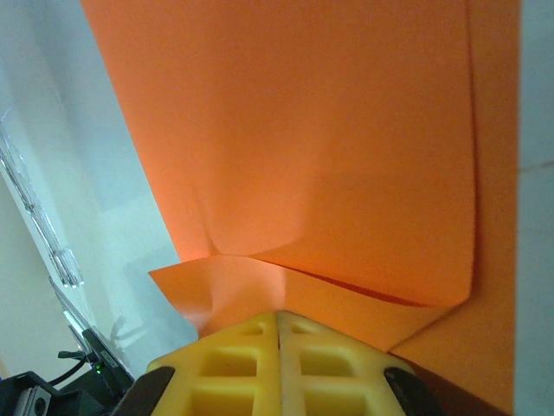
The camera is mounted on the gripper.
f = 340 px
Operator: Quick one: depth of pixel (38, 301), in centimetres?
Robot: 60.5 cm, roughly.
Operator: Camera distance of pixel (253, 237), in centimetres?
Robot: 8.7 cm, roughly.
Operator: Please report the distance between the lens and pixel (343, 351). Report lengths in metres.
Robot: Looks like 0.071 m.
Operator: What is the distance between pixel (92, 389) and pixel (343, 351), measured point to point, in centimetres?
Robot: Looks like 41.1 cm.
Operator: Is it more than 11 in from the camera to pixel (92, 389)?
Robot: Yes
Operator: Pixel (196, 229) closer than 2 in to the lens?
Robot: No
